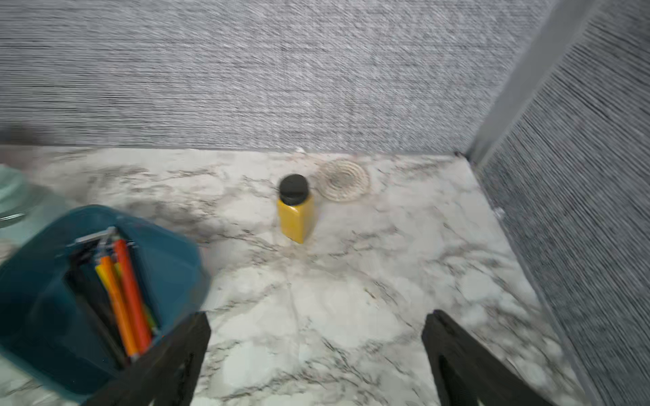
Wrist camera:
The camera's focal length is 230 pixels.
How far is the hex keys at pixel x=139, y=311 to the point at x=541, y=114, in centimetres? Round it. 67 cm.
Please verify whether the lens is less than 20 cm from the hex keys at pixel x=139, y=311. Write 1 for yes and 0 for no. 0
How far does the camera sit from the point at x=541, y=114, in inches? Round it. 15 in.
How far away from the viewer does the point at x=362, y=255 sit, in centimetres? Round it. 36 cm.
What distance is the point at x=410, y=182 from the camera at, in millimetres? 453 mm.
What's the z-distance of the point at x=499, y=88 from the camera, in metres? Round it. 0.38 m.
